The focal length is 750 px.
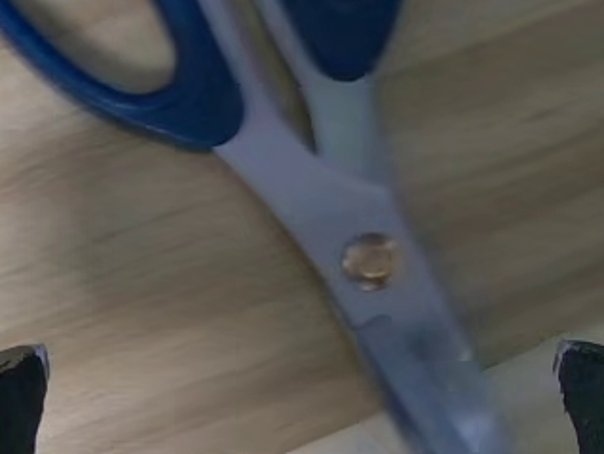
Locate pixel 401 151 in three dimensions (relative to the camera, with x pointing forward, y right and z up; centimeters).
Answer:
(14.4, 1.8, 1.4)

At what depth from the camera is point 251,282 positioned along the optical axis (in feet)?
0.446

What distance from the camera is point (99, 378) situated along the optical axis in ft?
0.423

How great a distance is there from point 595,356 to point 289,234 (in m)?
0.059

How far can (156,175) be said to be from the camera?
0.135 metres

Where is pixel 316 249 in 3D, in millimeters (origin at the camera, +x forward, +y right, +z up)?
(135, 2, -4)

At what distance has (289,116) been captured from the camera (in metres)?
0.137

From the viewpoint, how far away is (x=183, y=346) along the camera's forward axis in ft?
0.434

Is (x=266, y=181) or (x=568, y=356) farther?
(x=266, y=181)

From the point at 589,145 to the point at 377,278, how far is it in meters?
0.051

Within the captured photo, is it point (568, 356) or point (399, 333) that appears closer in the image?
point (568, 356)

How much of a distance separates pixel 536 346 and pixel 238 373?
0.057 m

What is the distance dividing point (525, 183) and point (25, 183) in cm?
9.2

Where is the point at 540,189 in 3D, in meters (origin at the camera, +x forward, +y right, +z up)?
(0.148, 0.045, 0.007)

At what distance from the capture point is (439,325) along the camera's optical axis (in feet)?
0.450

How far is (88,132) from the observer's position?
0.438 ft

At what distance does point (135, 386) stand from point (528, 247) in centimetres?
7.8

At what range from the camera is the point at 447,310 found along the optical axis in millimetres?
139

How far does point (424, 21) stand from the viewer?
0.485ft

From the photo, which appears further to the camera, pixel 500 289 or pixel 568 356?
pixel 500 289
